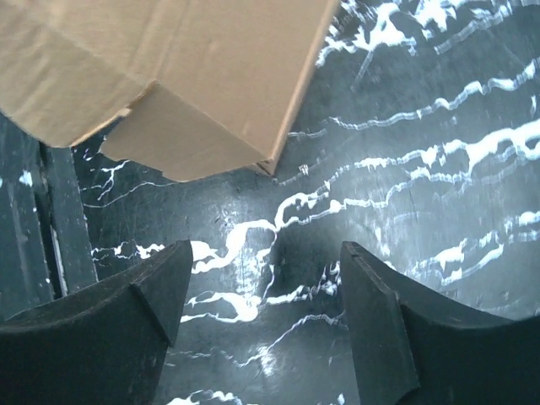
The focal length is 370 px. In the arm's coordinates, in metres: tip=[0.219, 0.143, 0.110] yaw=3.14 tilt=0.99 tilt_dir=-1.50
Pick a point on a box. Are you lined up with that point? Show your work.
Box: pixel (178, 51)
Where the gripper would land if lowered straight down: (285, 248)
Gap right in the picture ≈ -0.023 m
Gap up in the picture ≈ 0.067 m
Picture right, in the arm's axes = (cos(yaw), sin(yaw)) = (cos(3.14), sin(3.14)) = (-1.000, 0.002)
Picture up, in the arm's axes = (-sin(yaw), cos(yaw)) = (-0.002, -1.000)
Move = gap right × picture right + gap up × picture up = -0.023 × (-1.000, 0.002) + 0.067 × (-0.002, -1.000) = (0.023, -0.067) m
New position = tip + move = (0.219, 0.143) + (0.023, -0.067) = (0.242, 0.076) m
Distance to move = √(0.023² + (-0.067)²) = 0.071 m
Lined up (within 0.02 m)? 0.071 ≥ 0.02, so no
